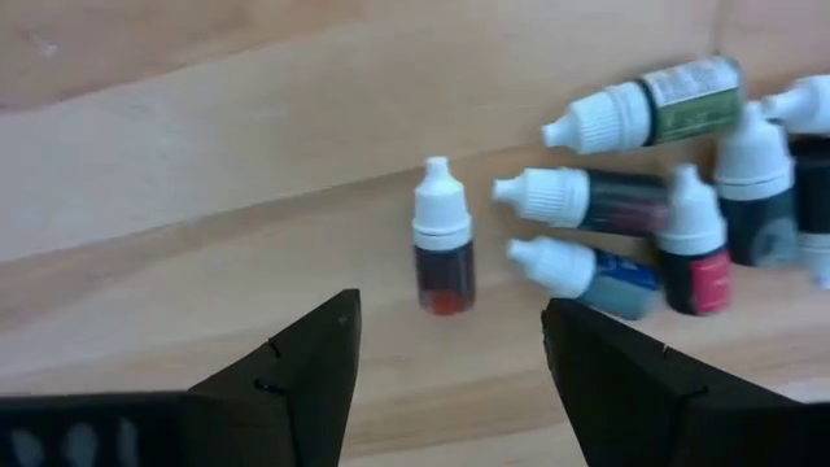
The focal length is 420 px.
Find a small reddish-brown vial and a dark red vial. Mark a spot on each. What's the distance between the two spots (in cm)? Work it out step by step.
Small reddish-brown vial: pixel (442, 222), depth ≈ 12.1 cm
Dark red vial: pixel (445, 267), depth ≈ 12.6 cm
Offset across the image ≈ 1.3 cm
Depth offset = 12.6 − 12.1 = 0.5 cm
Distance = √(offset across the image² + depth offset²) = √(1.3² + 0.5²) = 1.4 cm
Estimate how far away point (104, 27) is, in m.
0.11
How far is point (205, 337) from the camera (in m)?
0.16
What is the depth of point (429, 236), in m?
0.12
